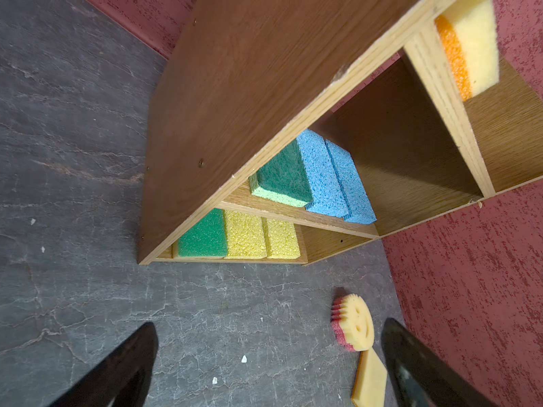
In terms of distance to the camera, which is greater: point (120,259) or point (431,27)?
point (120,259)
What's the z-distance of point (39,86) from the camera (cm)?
28.4
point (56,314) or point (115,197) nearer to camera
point (56,314)
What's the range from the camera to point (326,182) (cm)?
29.4
